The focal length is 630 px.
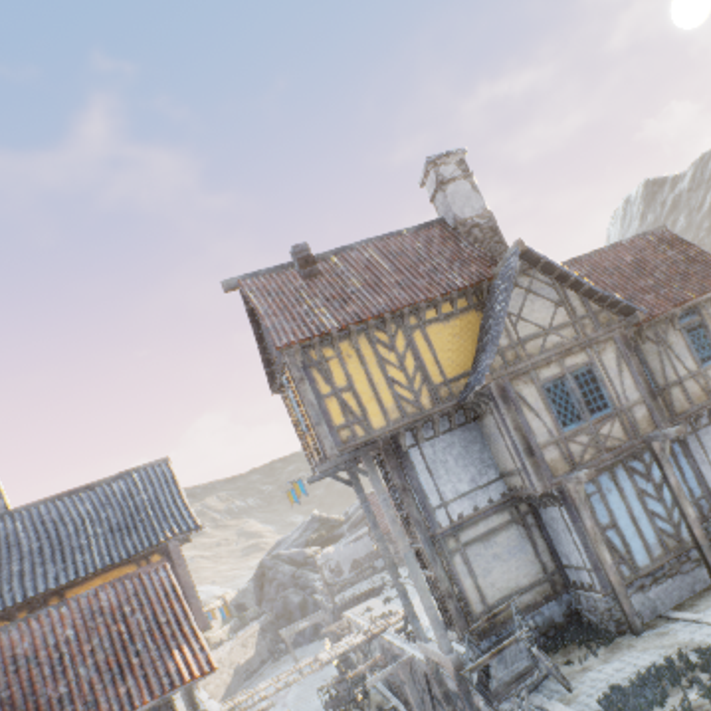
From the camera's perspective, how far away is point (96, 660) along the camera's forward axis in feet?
53.1

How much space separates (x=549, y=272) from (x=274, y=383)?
374 inches

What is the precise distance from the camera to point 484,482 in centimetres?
1722

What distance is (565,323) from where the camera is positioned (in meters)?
16.2

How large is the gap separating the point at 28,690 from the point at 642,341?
17.8m

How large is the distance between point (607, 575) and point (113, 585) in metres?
12.9

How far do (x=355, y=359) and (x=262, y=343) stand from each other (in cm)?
430

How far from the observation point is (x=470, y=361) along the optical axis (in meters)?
17.6

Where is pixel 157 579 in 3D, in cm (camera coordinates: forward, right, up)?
(1812, -526, -616)

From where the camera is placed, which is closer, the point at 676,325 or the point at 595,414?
the point at 595,414

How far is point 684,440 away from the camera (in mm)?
17399

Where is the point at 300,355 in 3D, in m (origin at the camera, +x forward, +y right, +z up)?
(16.78, -1.31, -0.04)

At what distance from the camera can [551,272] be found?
1630cm

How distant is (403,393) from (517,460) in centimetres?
355

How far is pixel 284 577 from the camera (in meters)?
57.8

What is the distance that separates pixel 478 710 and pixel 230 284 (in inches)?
532

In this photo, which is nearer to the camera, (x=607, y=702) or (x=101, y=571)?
(x=607, y=702)

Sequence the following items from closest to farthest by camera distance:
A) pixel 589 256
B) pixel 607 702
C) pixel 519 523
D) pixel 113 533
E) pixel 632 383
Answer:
1. pixel 607 702
2. pixel 632 383
3. pixel 519 523
4. pixel 589 256
5. pixel 113 533

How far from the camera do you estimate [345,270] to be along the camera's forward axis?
761 inches

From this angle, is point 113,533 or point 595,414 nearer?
point 595,414

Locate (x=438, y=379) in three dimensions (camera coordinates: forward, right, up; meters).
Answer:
(17.29, 2.36, -0.68)

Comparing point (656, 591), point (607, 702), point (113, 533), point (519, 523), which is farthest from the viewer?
point (113, 533)

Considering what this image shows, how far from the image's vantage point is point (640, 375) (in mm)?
15982
